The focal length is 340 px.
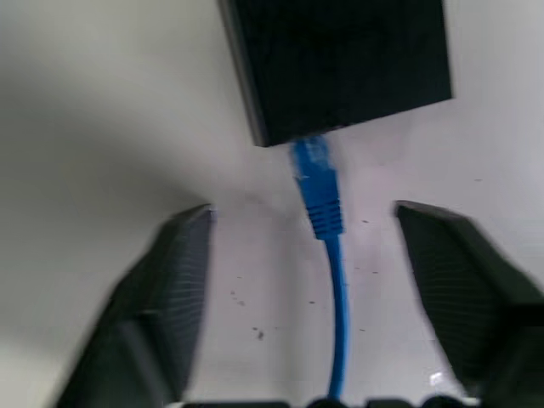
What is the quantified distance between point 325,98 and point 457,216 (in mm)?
43

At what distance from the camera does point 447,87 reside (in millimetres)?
85

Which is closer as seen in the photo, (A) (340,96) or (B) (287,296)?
(A) (340,96)

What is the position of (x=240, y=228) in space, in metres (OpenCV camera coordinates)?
(-0.008, 0.008, 0.106)

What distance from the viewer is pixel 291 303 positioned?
0.377 feet

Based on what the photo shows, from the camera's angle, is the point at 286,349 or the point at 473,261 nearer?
the point at 473,261

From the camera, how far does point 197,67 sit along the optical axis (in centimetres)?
8.8

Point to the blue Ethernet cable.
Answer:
(316, 195)

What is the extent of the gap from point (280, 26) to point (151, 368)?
77mm

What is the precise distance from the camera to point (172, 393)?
7.4 centimetres

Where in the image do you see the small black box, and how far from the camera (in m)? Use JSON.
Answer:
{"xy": [340, 60], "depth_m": 0.077}

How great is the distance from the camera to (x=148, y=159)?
3.78 inches

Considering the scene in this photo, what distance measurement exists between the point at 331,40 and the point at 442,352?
0.079 metres

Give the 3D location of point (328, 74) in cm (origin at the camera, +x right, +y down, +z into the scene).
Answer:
(1.4, -3.0, 7.8)

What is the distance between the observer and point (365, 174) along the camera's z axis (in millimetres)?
105

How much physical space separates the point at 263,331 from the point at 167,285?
6.1 centimetres

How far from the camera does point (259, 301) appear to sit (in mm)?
113

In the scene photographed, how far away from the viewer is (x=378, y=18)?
0.255 ft

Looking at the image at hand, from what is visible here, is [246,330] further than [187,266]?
Yes
